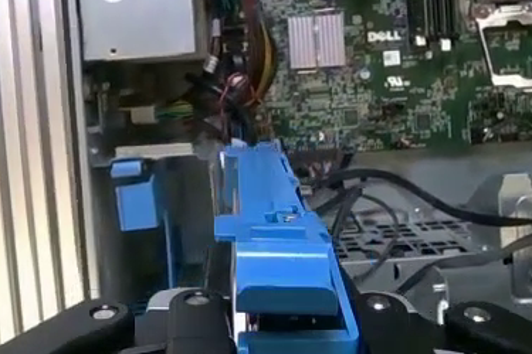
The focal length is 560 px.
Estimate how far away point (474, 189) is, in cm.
48.0
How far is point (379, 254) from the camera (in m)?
0.400
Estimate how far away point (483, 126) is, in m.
0.464
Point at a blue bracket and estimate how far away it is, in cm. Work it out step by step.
Pixel: (287, 264)
Edges: (236, 289), (339, 269)
Size in the image = sqrt((339 - 236)**2 + (289 - 269)**2) = 105 px
Physical size ~ 2.1 cm
Depth = focal length * physical size / size in the image = 560 * 2.1 / 105 = 11.2 cm
